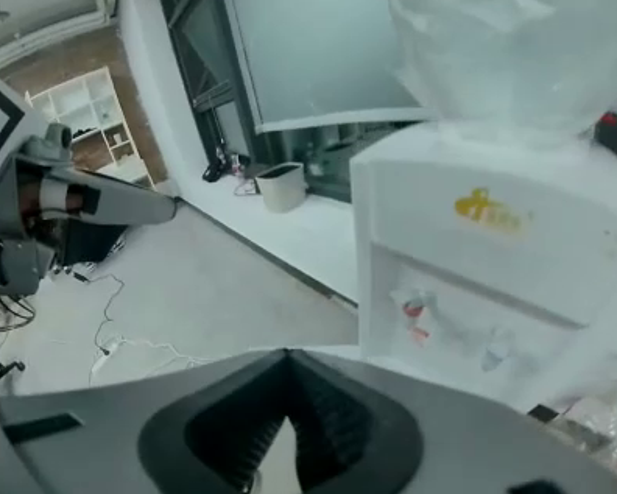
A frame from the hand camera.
The estimated depth of the spot at column 430, row 359 from the camera is 0.34 m.
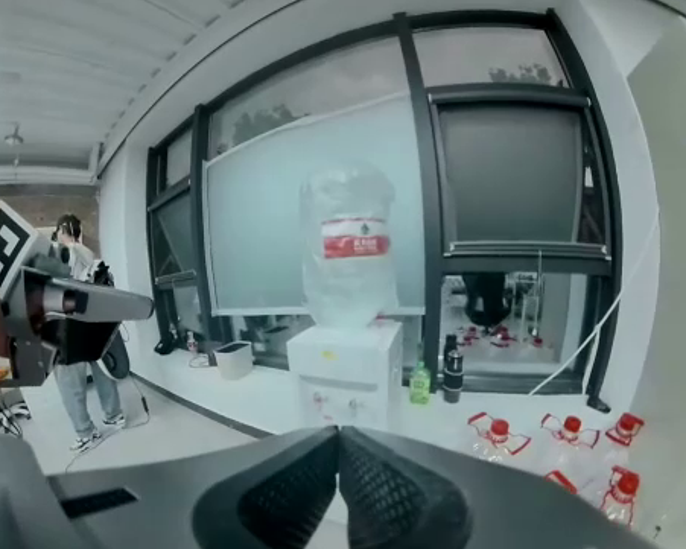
The estimated depth of the spot at column 394, row 304 from the camera is 0.66 m.
